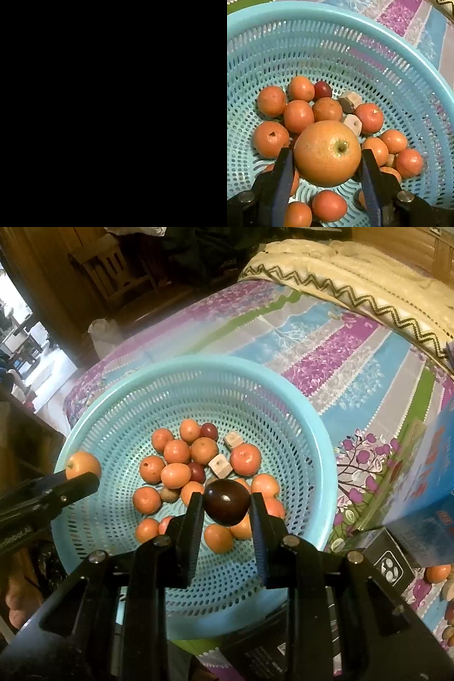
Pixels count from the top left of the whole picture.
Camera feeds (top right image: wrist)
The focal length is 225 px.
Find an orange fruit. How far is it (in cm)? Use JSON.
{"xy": [326, 153], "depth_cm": 10.3}
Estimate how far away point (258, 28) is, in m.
0.24
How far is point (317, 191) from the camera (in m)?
0.25
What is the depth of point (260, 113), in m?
0.28
